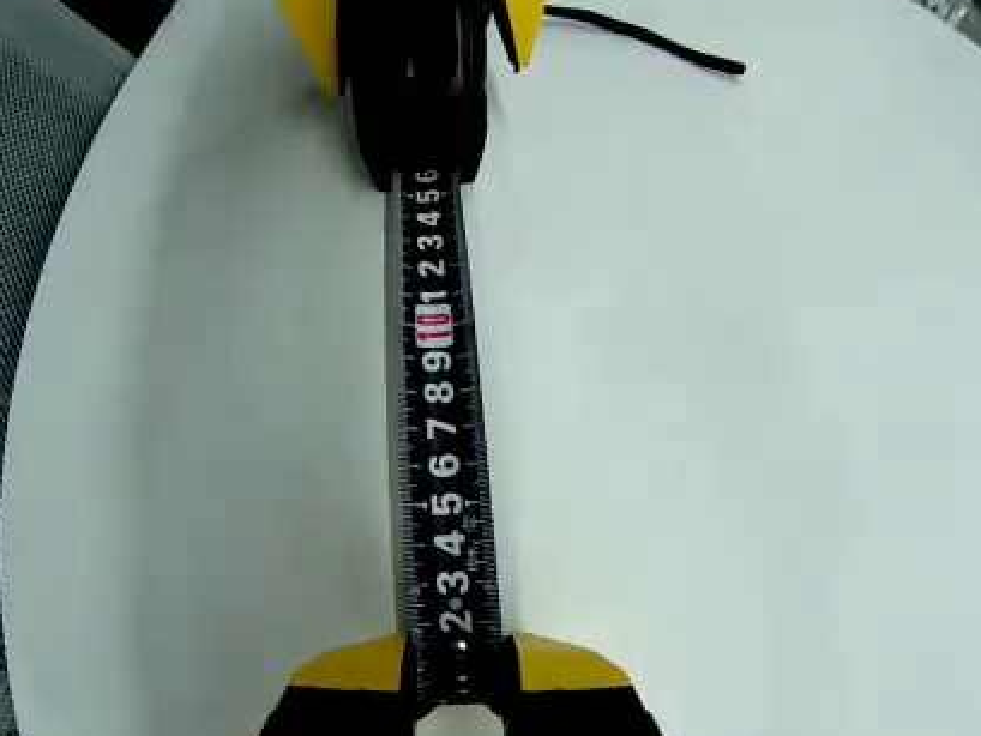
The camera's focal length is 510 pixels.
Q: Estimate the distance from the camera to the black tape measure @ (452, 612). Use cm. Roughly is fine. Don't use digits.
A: twelve centimetres
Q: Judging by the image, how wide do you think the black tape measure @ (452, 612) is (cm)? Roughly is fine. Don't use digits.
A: two centimetres
